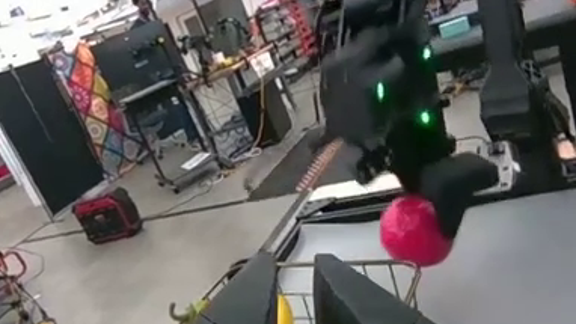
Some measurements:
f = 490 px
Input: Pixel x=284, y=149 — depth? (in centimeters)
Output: 434.9 cm.
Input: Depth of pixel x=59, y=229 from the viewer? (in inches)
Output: 181.9 in.
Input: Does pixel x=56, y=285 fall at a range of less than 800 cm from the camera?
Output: Yes.
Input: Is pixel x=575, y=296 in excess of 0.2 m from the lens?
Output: Yes.
